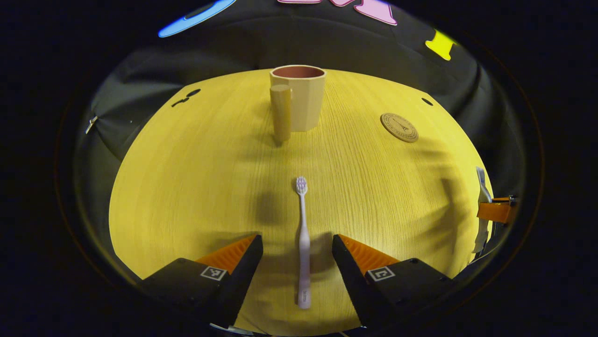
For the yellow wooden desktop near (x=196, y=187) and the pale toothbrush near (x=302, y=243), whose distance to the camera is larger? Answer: The yellow wooden desktop.
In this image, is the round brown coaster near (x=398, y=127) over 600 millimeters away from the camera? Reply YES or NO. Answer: NO.
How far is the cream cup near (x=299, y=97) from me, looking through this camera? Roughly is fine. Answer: 169 millimeters.
